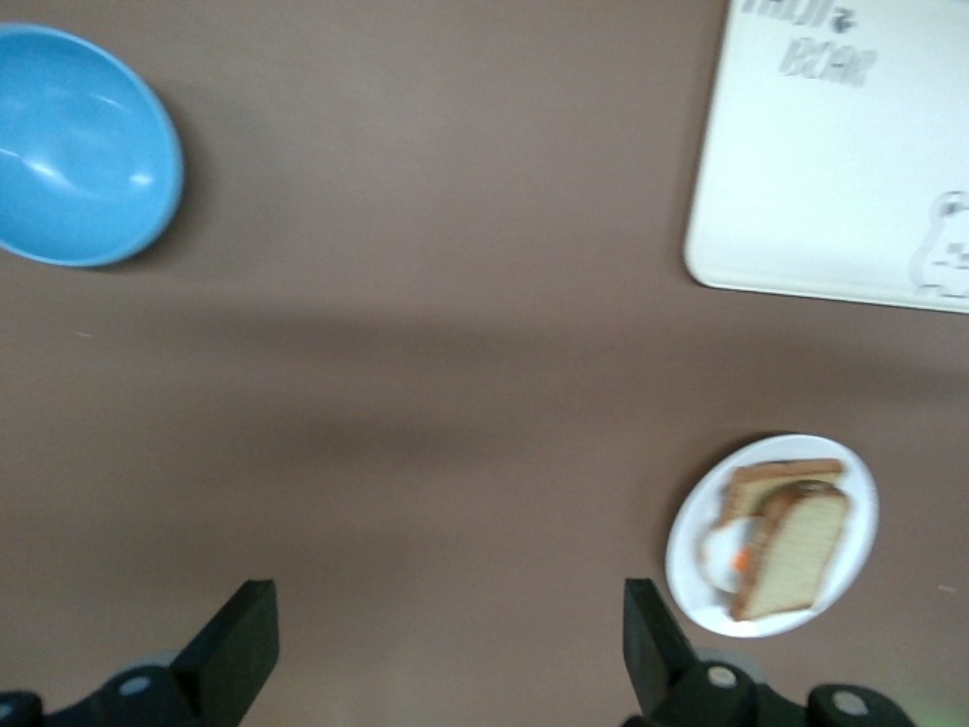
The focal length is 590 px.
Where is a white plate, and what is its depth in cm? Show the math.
Location: (701, 602)
Edges: (691, 618), (854, 454)
Span in the image = sqrt((854 - 691)^2 + (618 - 454)^2) = 231 px
Real span ≈ 22.4 cm
Depth = focal length * real span / span in the image = 590 * 22.4 / 231 = 57.2 cm
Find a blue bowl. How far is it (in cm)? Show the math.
Location: (88, 143)
Edges: (91, 44), (91, 265)
Span in the image = 265 - 44 = 221 px
Real span ≈ 13.0 cm
Depth = focal length * real span / span in the image = 590 * 13.0 / 221 = 34.7 cm
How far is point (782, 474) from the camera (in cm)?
53.9
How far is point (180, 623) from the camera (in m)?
0.495
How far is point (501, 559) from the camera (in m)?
0.544
